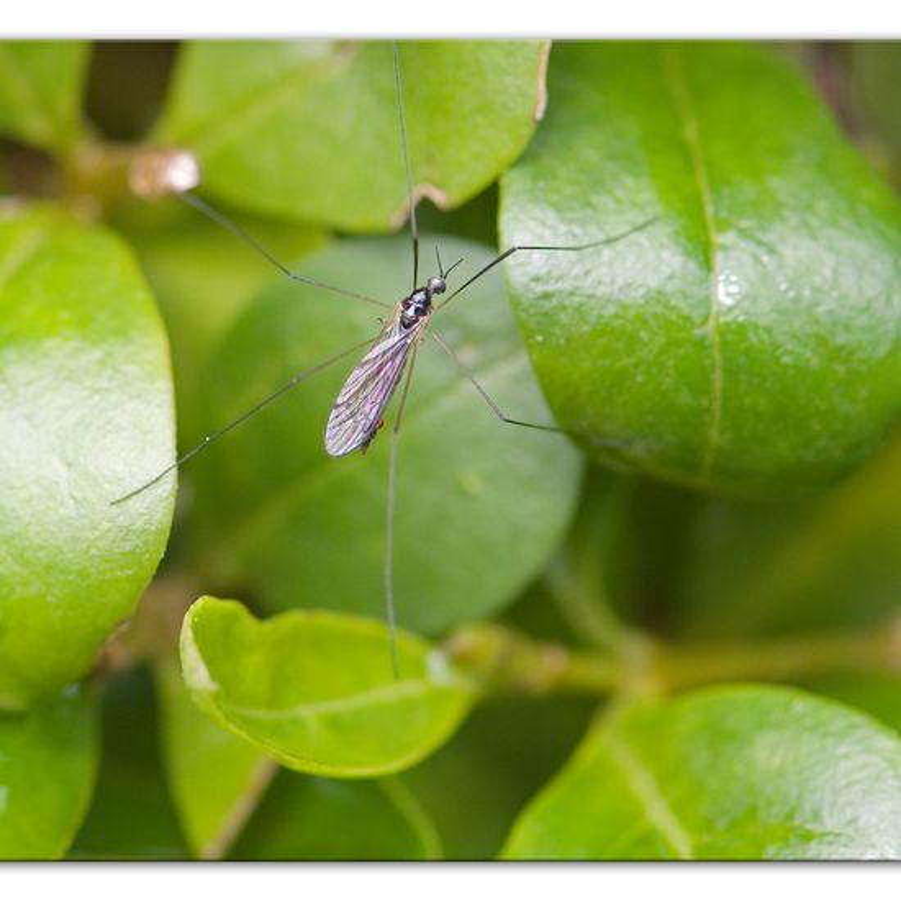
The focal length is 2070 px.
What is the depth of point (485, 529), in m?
0.121
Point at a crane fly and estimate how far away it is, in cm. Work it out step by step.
Pixel: (382, 348)
Endpoints: (181, 151), (397, 677)
Apparent span = √((397 − 181)² + (677 − 151)²) = 569 px
Real span ≈ 3.3 cm
Depth = focal length × real span ÷ apparent span = 2070 × 3.3 ÷ 569 = 12.0 cm
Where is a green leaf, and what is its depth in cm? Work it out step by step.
Pixel: (438, 467)
Endpoints: (212, 359), (549, 552)
Apparent span = √((549 − 212)² + (552 − 359)²) = 388 px
Real span ≈ 2.3 cm
Depth = focal length × real span ÷ apparent span = 2070 × 2.3 ÷ 388 = 12.3 cm
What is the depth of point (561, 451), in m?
0.120
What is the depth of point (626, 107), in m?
0.118
